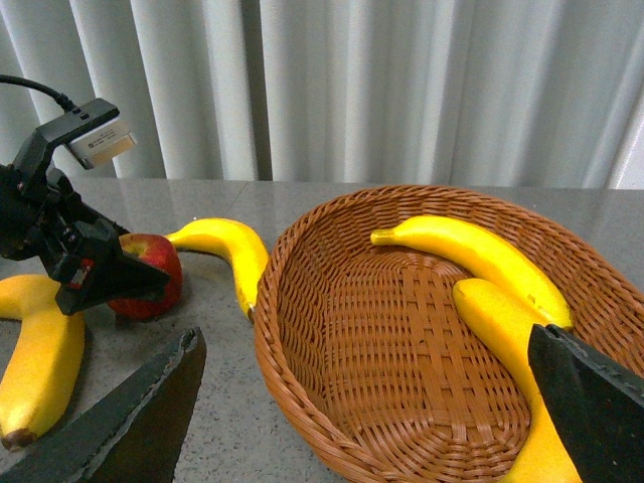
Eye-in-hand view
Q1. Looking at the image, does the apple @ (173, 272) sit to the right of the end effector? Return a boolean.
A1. False

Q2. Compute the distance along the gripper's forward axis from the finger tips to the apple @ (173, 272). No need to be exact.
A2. 21 centimetres or so.

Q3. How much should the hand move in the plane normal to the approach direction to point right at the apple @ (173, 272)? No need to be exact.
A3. Shift 14 centimetres left and 12 centimetres down.

